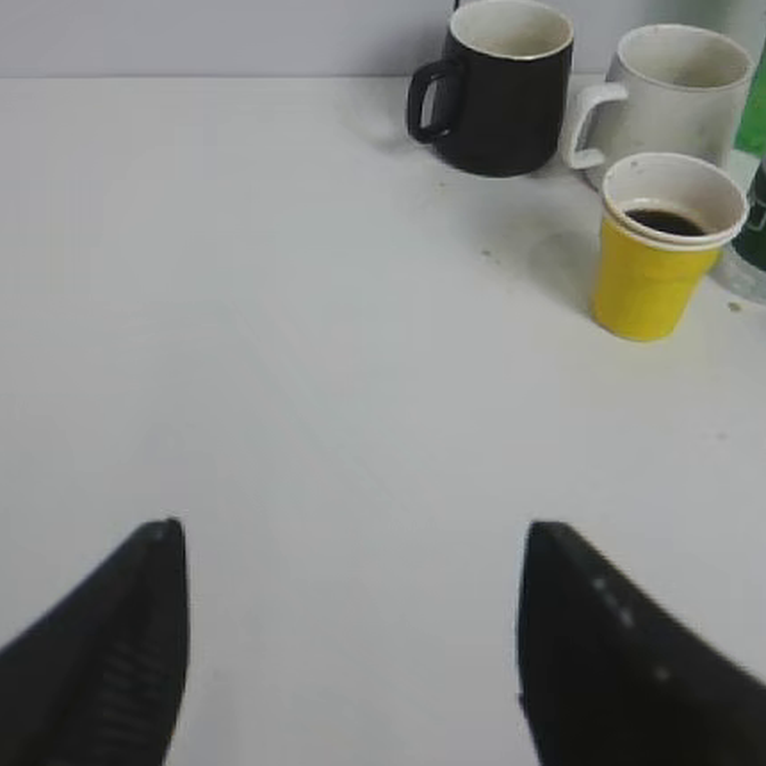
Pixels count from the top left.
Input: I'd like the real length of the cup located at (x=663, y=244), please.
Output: ~10.0 centimeters
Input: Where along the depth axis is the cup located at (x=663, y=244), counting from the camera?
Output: ~44.0 centimeters
